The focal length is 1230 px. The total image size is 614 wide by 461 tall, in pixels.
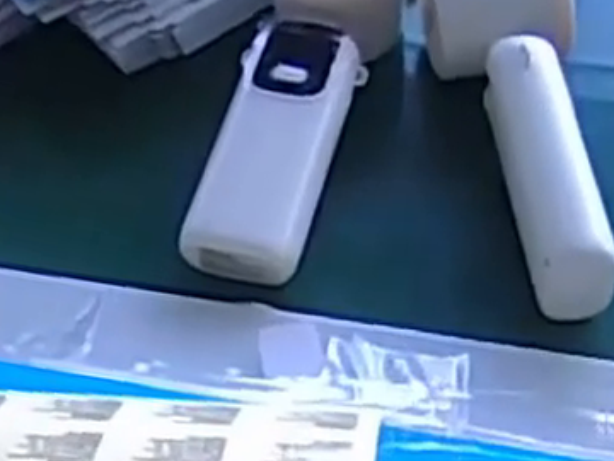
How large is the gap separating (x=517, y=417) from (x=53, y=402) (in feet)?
0.481

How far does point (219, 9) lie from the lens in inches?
20.52

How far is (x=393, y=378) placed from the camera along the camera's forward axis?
40.9cm

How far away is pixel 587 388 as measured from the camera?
1.329 feet

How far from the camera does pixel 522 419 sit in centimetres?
39.3

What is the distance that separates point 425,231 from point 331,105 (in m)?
0.066

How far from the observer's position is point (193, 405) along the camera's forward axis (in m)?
0.389

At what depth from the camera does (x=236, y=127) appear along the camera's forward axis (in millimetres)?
460

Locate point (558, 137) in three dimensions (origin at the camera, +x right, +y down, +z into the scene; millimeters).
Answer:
(89, -33, 427)

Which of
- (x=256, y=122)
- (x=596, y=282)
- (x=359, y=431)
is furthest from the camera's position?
(x=256, y=122)

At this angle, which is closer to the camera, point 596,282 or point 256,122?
point 596,282

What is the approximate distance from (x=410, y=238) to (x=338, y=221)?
0.097 ft

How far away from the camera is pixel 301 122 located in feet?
1.494

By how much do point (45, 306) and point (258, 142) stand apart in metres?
0.095

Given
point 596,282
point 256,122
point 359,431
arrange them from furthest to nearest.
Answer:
point 256,122
point 596,282
point 359,431

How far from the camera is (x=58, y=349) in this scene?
429mm

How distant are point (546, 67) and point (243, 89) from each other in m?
0.115

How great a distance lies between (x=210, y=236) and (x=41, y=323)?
0.066 metres

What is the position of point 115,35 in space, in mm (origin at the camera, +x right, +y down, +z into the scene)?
(-79, -81, 510)

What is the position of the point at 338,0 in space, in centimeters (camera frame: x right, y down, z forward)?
(1.3, -9.1, 48.3)

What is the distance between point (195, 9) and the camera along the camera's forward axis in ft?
1.697
